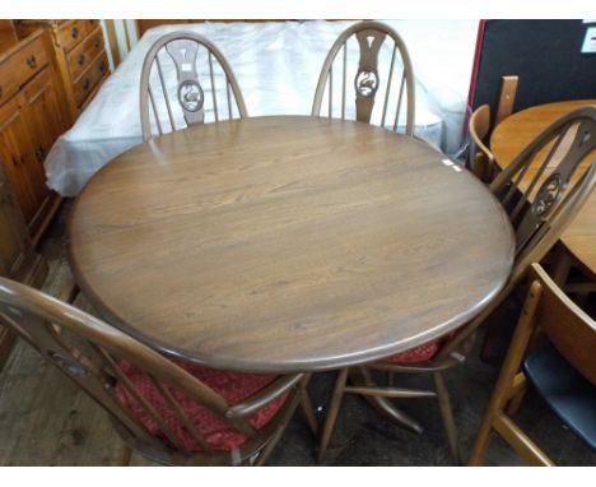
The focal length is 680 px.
check: width of the chair backrest at (368, 78) < 22cm? True or false? false
Set the gripper width for the chair leg at (506, 375): how wide is it? Roughly is fine. 3cm
Can you measure the patterned seat cushion at (198, 411) to the chair backrest at (368, 78)? Roughly is fine. 133cm
In this image, which is closer: the chair backrest at (368, 78) or the patterned seat cushion at (198, 411)? the patterned seat cushion
